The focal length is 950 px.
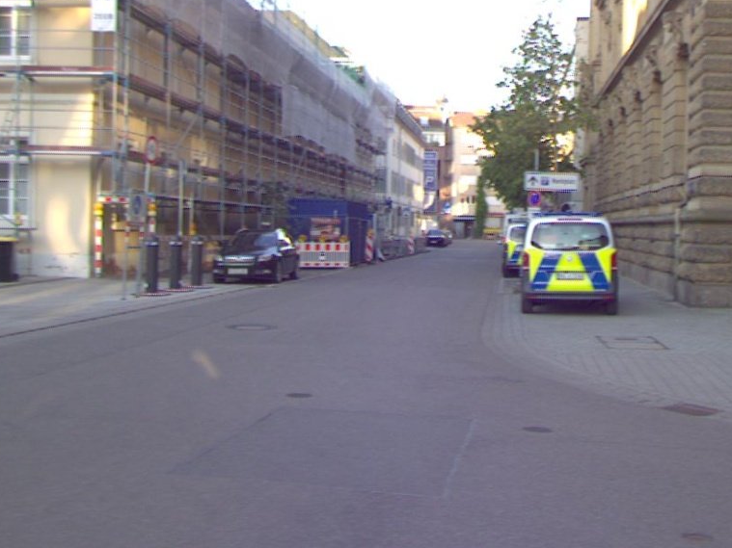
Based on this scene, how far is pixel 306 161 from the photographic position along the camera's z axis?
184 feet

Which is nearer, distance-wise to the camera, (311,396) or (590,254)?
(311,396)

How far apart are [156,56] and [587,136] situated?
75.6 ft

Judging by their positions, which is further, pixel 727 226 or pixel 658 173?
pixel 658 173

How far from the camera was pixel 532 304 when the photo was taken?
19.0 metres

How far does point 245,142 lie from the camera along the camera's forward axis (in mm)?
43132

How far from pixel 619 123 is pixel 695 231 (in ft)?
56.1

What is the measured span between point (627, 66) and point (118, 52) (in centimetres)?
1601

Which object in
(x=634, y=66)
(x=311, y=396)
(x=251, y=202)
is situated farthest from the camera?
(x=251, y=202)

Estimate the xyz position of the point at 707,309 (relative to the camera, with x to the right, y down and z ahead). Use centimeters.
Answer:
(633, 62, 1720)

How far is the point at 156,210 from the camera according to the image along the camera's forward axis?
3201 centimetres

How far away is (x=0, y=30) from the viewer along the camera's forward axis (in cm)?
2650

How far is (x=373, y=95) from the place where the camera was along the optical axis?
2840 inches

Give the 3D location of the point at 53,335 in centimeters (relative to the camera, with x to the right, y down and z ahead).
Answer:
(-391, 73, 1227)

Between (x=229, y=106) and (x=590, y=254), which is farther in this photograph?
(x=229, y=106)

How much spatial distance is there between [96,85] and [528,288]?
14568mm

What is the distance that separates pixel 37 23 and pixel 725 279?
18897mm

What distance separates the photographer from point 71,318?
14536mm

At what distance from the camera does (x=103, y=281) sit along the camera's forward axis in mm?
22546

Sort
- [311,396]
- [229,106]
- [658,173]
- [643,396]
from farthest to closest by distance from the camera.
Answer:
[229,106], [658,173], [643,396], [311,396]

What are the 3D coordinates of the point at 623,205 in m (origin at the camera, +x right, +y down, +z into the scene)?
(8.97, -2.28, 32.39)

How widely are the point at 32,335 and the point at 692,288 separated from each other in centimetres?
1328

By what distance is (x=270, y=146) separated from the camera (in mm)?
47734
